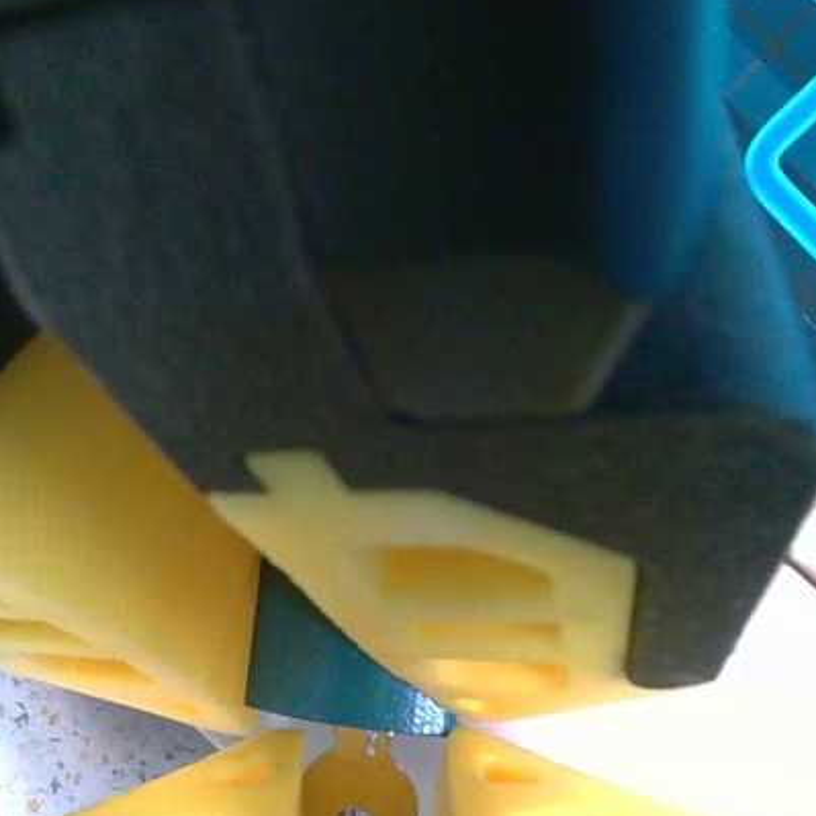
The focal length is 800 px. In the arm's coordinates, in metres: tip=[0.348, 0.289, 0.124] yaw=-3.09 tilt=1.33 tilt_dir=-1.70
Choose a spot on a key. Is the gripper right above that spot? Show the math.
Key: at (363, 802)
Where the gripper would land: (372, 773)
Offset right in the picture: about -0.003 m
Offset up in the picture: about -0.006 m
Picture right, in the arm's axes = (cos(yaw), sin(yaw)) = (cos(-3.09), sin(-3.09)) = (-0.999, -0.052)
Picture up, in the arm's axes = (-sin(yaw), cos(yaw)) = (0.052, -0.999)
Move = offset right * picture right + offset up * picture up = -0.003 * (-0.999, -0.052) + (-0.006) * (0.052, -0.999) = (0.003, 0.006) m
New position = tip + move = (0.348, 0.289) + (0.003, 0.006) = (0.351, 0.295) m
Length of the move = sqrt(0.003^2 + 0.006^2) = 0.007 m
Lined up (within 0.02 m)? 0.007 < 0.02, so yes
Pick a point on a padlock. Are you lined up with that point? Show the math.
Padlock: at (338, 694)
Where the gripper would land: (372, 773)
Offset right in the picture: about -0.014 m
Offset up in the picture: about -0.002 m
Picture right, in the arm's axes = (cos(yaw), sin(yaw)) = (cos(-3.09), sin(-3.09)) = (-0.999, -0.052)
Picture up, in the arm's axes = (-sin(yaw), cos(yaw)) = (0.052, -0.999)
Move = offset right * picture right + offset up * picture up = -0.014 * (-0.999, -0.052) + (-0.002) * (0.052, -0.999) = (0.014, 0.003) m
New position = tip + move = (0.348, 0.289) + (0.014, 0.003) = (0.362, 0.292) m
Length of the move = sqrt(0.014^2 + 0.003^2) = 0.014 m
Lined up (within 0.02 m)? 0.014 < 0.02, so yes
